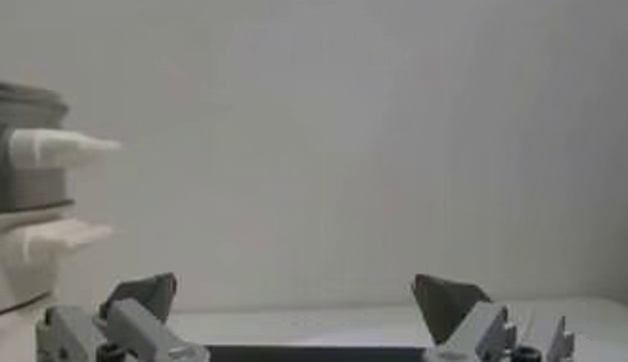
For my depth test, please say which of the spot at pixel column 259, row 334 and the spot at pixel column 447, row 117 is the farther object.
The spot at pixel column 447, row 117
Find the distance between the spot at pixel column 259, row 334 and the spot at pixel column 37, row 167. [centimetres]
34.0 cm
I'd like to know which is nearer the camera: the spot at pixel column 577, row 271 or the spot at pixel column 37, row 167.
The spot at pixel column 37, row 167
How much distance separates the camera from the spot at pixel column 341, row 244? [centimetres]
75.2 cm
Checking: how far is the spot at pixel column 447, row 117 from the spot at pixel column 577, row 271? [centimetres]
23.8 cm
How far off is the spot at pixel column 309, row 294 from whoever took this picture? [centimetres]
75.0 cm
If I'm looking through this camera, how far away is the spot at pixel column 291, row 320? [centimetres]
69.3 cm
